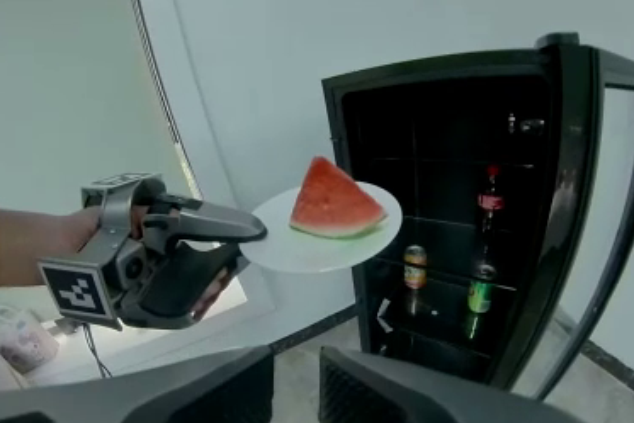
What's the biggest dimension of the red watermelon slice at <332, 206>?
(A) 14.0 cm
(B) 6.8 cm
(B) 6.8 cm
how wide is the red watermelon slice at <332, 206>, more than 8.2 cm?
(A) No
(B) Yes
(A) No
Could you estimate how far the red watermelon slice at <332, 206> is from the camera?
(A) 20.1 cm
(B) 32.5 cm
(A) 20.1 cm
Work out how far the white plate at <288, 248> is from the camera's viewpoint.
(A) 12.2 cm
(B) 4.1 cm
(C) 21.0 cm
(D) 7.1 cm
(C) 21.0 cm
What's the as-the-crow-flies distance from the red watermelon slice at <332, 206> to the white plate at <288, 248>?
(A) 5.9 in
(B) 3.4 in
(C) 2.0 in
(C) 2.0 in
